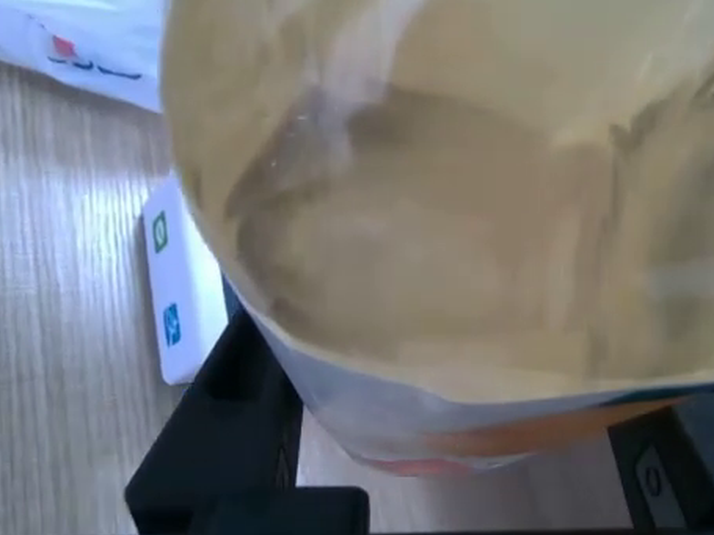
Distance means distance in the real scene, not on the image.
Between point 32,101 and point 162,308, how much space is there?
12.2cm

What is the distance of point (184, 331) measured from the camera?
243 mm

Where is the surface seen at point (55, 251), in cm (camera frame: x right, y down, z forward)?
(-14.2, -0.8, 25.4)

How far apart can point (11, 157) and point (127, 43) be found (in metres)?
0.077

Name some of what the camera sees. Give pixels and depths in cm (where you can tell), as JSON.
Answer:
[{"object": "scanner", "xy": [184, 294], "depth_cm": 24.2}, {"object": "bottle", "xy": [523, 192]}]

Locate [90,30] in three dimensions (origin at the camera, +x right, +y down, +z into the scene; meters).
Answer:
(-0.124, -0.111, 0.250)

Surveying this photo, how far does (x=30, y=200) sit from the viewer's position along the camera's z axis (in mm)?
254

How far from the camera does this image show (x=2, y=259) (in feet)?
0.789

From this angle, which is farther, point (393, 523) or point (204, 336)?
point (393, 523)

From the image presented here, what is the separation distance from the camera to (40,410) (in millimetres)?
232

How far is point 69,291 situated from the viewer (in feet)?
0.829

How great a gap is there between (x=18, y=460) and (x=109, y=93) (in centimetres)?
18.6

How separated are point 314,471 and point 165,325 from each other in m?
0.114

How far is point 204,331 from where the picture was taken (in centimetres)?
23.3

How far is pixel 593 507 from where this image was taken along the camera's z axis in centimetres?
41.3

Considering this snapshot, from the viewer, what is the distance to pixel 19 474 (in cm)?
22.2
